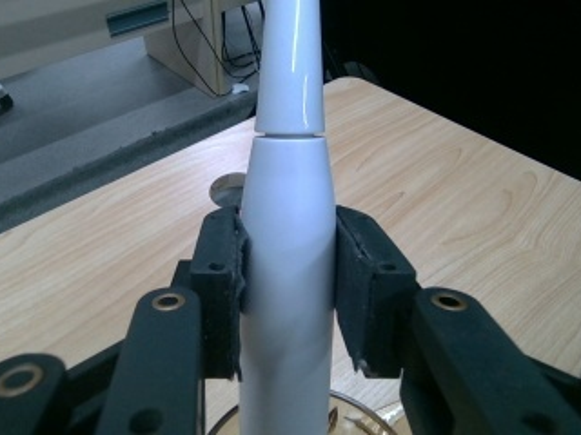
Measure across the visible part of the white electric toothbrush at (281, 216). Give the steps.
Physical size ≈ 2.2 cm
Endpoints: (242, 216), (334, 218)
Apparent size = √((334 − 242)² + (218 − 216)²) = 92 px
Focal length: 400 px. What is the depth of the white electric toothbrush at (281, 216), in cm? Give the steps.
Depth = focal length × physical size / apparent size = 400 × 2.2 / 92 = 9.6 cm
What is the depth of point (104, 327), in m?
0.27
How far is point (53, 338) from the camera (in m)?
0.26
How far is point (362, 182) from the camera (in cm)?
36.3
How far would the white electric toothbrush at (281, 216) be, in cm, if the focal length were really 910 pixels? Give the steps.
Depth = focal length × physical size / apparent size = 910 × 2.2 / 92 = 21.8 cm
